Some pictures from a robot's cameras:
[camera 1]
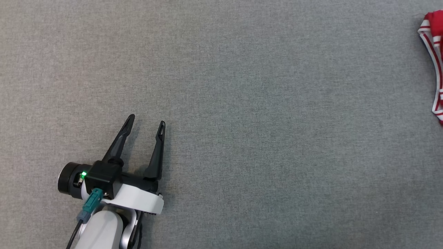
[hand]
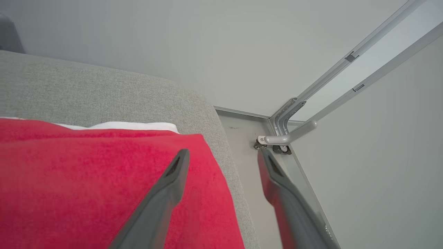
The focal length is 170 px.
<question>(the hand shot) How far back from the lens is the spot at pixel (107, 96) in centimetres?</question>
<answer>21.3 cm</answer>
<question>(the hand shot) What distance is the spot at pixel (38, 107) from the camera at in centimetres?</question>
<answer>16.9 cm</answer>
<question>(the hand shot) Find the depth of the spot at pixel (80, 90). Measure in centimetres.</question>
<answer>20.1 cm</answer>
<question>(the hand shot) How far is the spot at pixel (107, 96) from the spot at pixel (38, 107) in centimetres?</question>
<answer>6.6 cm</answer>
